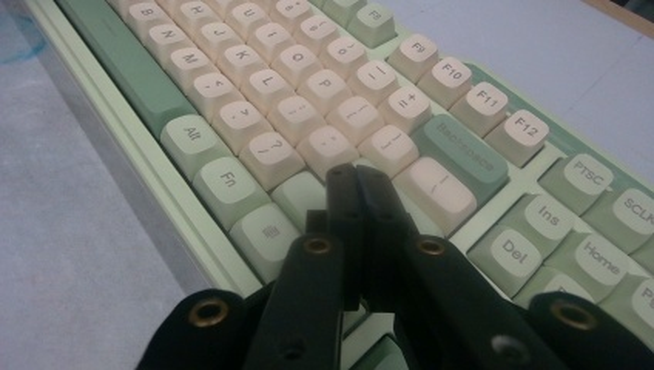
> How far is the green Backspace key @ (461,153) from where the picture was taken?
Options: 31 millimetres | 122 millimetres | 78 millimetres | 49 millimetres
122 millimetres
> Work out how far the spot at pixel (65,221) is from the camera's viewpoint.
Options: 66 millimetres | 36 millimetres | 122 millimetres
122 millimetres
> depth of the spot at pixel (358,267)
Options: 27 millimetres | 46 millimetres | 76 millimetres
76 millimetres
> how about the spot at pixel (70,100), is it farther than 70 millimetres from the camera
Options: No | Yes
Yes
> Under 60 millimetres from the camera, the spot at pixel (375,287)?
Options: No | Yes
No
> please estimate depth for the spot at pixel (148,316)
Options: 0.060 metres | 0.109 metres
0.109 metres
